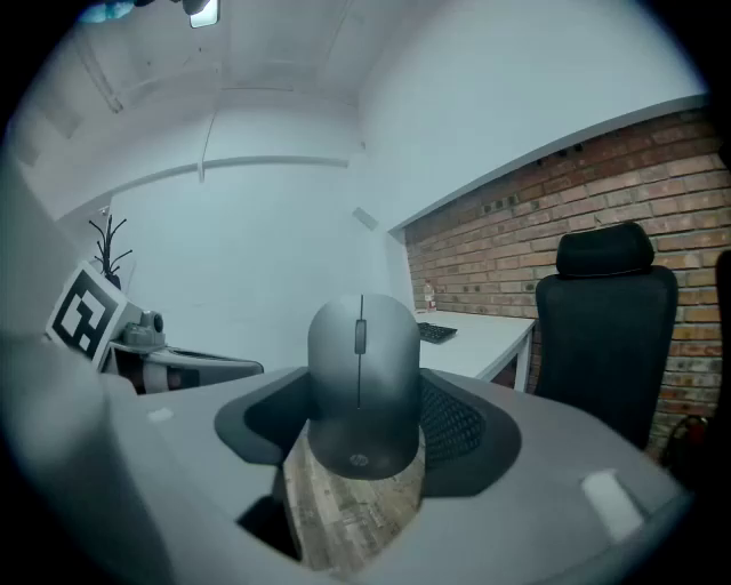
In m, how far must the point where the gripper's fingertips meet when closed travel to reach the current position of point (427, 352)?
0.553

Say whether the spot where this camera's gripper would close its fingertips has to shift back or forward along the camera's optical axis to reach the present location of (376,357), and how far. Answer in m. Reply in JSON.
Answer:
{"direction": "back", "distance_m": 0.027}

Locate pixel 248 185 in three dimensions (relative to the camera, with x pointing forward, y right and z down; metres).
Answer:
(1.033, -0.872, -0.781)

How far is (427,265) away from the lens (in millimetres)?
1218

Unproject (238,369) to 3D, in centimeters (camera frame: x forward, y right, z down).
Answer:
(12.3, -11.0, 6.9)

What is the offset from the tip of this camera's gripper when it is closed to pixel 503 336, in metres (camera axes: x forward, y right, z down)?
(0.439, 0.535, 0.125)

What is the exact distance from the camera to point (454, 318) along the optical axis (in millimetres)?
923

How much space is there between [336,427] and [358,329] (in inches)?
2.08

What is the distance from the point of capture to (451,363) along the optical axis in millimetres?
470

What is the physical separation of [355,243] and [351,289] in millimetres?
373

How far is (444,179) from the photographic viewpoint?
77.1cm

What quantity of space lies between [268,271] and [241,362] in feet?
3.744

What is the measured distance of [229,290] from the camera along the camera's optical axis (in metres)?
0.992

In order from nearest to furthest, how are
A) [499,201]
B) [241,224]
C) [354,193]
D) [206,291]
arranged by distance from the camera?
1. [499,201]
2. [206,291]
3. [241,224]
4. [354,193]

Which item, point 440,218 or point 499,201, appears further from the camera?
point 440,218

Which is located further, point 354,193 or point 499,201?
point 354,193

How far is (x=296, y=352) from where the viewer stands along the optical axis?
3.826ft

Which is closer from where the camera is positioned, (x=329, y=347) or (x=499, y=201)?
(x=329, y=347)

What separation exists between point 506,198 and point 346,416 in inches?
40.08

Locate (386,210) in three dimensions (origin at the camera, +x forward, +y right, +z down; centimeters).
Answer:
(126.3, 16.8, -61.3)

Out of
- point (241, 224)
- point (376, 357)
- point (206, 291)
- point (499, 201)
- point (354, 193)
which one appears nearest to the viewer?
point (376, 357)

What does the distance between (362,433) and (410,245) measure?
4.598 ft

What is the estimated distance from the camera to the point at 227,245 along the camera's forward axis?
98.9 cm

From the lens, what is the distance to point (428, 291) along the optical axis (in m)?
1.128

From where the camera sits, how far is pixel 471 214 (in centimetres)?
83.1

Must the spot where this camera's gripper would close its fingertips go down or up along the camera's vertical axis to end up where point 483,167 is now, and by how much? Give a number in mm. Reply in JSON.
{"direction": "up", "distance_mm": 590}

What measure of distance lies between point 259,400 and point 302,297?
47.90 inches
